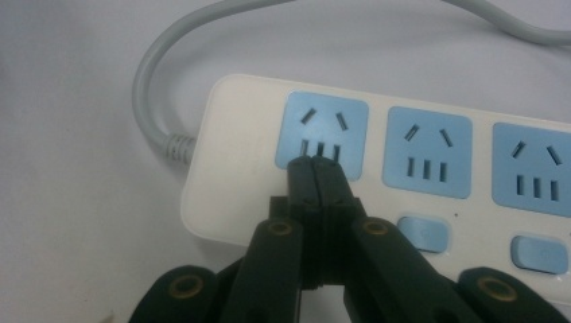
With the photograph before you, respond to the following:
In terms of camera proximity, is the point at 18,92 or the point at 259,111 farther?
the point at 18,92

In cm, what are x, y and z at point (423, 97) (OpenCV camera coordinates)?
(7.5, -3.4, 15.7)

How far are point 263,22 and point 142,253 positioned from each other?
139 mm

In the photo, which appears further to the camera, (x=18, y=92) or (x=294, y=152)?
(x=18, y=92)

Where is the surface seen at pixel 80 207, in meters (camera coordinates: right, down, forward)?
(-0.101, 0.023, 0.143)

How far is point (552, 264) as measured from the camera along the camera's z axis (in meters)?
0.10

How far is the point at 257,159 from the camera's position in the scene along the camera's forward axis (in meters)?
0.12

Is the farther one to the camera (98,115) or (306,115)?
(98,115)

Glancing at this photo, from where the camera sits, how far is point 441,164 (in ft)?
0.38

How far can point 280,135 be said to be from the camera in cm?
12.0

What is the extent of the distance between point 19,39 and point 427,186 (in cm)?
23.0

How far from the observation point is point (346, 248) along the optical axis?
7.6 cm

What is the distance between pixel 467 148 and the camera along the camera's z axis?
4.61 inches

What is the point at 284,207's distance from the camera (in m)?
0.09

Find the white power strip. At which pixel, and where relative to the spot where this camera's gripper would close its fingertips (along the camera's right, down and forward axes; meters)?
(236, 176), offset (-0.028, 0.000, 0.004)

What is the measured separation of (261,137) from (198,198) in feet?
0.11

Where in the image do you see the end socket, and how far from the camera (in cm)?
(321, 139), 11.9 cm

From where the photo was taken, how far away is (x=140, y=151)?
15.0 centimetres

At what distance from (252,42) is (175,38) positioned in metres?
0.04
